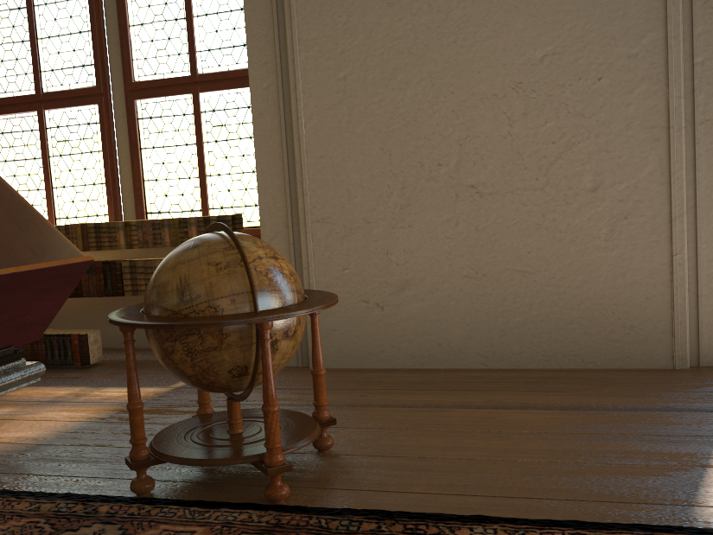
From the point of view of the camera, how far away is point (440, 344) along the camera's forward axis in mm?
6665

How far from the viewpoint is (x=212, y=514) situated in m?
3.75

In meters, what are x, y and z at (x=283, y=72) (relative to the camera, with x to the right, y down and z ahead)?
(-0.66, -1.75, 6.87)

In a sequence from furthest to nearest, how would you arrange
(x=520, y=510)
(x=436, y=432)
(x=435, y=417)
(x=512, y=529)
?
1. (x=435, y=417)
2. (x=436, y=432)
3. (x=520, y=510)
4. (x=512, y=529)

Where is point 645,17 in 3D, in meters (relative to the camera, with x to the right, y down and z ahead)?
(2.23, -1.93, 5.97)

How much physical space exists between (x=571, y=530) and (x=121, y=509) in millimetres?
2213

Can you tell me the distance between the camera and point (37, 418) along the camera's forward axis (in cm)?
584

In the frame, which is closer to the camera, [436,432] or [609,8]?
[436,432]

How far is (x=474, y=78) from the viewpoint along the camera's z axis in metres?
6.35

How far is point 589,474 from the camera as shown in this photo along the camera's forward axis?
4.05 meters

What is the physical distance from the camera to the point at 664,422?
190 inches

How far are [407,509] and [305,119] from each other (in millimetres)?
3988

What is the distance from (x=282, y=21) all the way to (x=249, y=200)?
1.98 m

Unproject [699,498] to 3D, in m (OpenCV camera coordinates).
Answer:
(1.64, 1.10, 3.67)

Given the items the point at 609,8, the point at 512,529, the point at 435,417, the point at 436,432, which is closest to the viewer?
the point at 512,529

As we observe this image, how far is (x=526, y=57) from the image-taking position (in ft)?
20.4

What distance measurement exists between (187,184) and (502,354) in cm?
385

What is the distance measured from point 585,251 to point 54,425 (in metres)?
4.35

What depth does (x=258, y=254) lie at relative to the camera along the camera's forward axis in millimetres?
4095

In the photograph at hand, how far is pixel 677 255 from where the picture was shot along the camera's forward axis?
607cm

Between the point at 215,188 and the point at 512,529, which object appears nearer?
the point at 512,529

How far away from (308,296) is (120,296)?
15.9 feet

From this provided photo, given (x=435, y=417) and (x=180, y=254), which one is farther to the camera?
(x=435, y=417)
